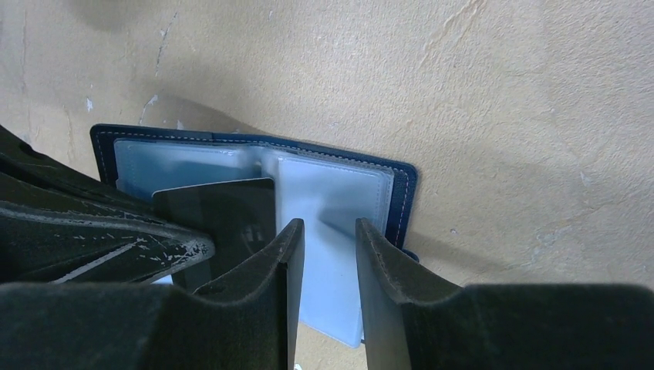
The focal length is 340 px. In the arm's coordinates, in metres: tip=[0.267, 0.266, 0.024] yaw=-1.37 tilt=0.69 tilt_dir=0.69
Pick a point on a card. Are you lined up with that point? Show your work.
Card: pixel (224, 212)
Spot straight below the gripper: (337, 217)
Gap right in the image ≈ -0.052 m
Gap up in the image ≈ 0.000 m
Image right, in the arm's axes = (cos(yaw), sin(yaw)) = (cos(-1.37), sin(-1.37)) = (0.199, -0.980)
Image up, in the arm's axes = (-sin(yaw), cos(yaw)) = (0.980, 0.199)
Move = gap right × image right + gap up × image up = -0.052 × (0.199, -0.980) + 0.000 × (0.980, 0.199) = (-0.010, 0.051) m
New position = tip + move = (0.267, 0.266) + (-0.010, 0.051) = (0.257, 0.317) m
Length of the move = √((-0.010)² + 0.051²) = 0.052 m
Lined up (within 0.02 m)? 0.052 ≥ 0.02, so no
